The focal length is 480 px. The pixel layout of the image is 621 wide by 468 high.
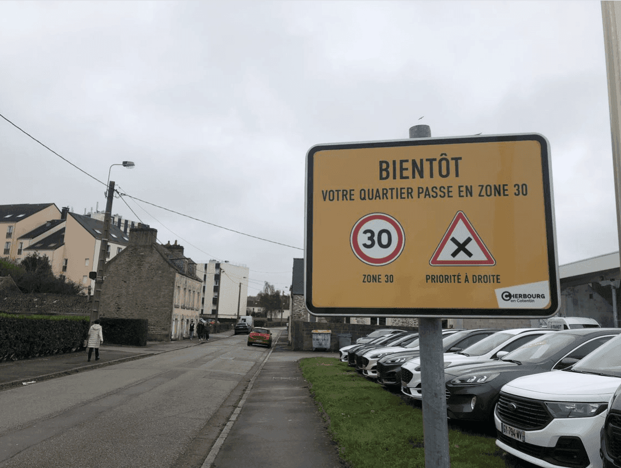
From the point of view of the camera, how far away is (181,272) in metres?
45.2

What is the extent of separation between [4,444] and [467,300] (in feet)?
25.0

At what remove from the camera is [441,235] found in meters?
1.87

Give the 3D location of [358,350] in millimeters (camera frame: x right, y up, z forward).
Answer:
(1780, -4295, 17547)

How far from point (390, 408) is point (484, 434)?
8.55 ft

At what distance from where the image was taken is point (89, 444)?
696cm

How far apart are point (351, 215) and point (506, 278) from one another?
0.64 metres

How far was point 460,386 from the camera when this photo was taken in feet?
23.9

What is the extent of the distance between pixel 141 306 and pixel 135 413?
3480 centimetres

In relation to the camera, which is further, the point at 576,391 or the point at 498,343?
the point at 498,343

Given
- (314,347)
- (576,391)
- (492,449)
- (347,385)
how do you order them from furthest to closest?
(314,347) > (347,385) > (492,449) > (576,391)

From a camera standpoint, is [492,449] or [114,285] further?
[114,285]

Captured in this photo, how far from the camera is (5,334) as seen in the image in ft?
55.5

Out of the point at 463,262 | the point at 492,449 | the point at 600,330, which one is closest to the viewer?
the point at 463,262

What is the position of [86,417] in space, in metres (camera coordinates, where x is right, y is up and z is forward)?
(-4.15, -3.41, 8.84)

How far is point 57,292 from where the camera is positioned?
53375mm

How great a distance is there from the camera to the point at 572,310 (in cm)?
3244

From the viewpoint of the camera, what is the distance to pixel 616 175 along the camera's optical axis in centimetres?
970

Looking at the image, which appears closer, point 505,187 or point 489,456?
point 505,187

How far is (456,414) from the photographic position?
7184mm

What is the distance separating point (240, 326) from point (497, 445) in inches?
2153

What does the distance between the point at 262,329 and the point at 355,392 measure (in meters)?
26.6

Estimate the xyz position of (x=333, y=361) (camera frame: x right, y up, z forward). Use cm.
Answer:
(113, -618, 2319)
